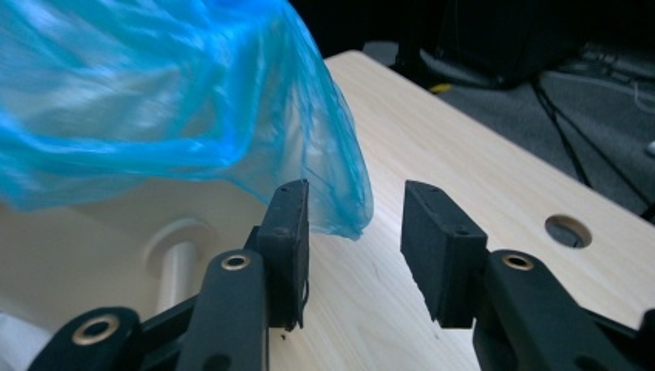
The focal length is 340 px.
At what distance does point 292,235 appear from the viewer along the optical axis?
2.85 inches

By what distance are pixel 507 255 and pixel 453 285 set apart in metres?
0.013

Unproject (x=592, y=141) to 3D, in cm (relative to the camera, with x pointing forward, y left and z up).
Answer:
(141.1, -112.7, 18.5)

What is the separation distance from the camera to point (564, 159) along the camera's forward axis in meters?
1.349

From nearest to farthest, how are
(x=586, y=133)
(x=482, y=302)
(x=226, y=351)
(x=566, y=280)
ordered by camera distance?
(x=226, y=351), (x=482, y=302), (x=566, y=280), (x=586, y=133)

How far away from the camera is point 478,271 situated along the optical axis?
0.073 metres

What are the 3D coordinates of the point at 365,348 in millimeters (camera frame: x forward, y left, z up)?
(324, -37, -158)

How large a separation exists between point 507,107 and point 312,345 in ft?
5.385

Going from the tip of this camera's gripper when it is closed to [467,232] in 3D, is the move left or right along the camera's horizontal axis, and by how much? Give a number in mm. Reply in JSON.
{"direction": "right", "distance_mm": 22}

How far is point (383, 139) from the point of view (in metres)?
0.534

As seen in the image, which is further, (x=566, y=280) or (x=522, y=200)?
(x=522, y=200)

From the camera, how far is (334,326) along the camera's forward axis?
1.112ft

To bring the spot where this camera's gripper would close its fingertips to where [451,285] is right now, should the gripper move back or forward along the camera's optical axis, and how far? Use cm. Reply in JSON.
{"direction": "back", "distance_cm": 3.7}

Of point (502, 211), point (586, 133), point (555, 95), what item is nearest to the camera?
point (502, 211)

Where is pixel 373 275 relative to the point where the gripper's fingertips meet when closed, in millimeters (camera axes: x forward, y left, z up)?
(262, -43, -95)

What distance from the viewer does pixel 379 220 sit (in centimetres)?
42.7

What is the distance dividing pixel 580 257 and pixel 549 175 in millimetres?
132

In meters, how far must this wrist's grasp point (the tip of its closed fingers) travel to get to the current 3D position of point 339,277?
0.281

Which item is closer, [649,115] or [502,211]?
[502,211]

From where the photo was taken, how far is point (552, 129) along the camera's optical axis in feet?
4.866

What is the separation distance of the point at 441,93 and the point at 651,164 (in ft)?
2.908

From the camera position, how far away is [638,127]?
57.11 inches

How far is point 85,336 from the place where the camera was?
5.3 cm

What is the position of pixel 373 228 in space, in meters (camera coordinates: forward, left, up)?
(0.419, -0.058, -0.053)

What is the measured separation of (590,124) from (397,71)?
915mm

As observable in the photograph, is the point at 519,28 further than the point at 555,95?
No

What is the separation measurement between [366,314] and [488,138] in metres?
0.345
